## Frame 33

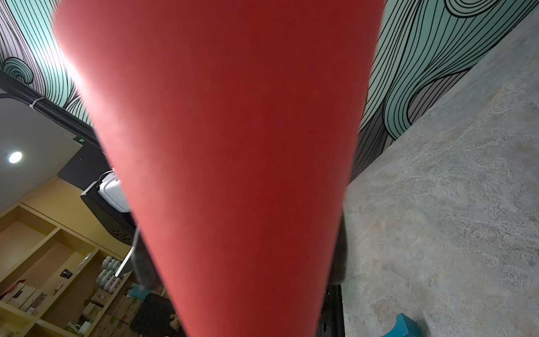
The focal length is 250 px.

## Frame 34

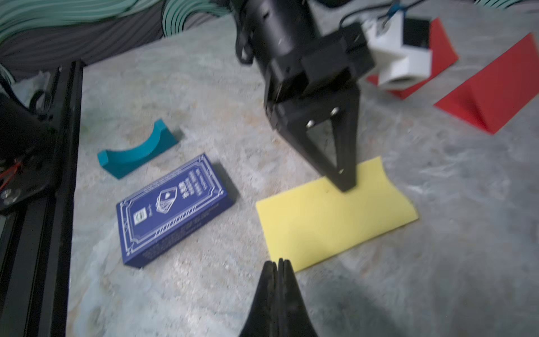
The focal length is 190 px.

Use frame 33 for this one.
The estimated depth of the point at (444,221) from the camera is 0.35 metres.
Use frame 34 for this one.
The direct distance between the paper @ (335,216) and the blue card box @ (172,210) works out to 0.14 metres.
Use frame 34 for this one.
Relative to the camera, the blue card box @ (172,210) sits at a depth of 0.16 metres.
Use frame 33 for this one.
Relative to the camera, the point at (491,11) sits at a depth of 0.49 metres.
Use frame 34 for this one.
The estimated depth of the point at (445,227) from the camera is 0.14 metres.
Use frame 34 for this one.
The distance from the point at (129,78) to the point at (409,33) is 0.45 metres.
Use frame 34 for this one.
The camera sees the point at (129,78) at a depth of 0.37 metres.
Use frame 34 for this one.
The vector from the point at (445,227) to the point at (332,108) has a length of 0.12 metres.
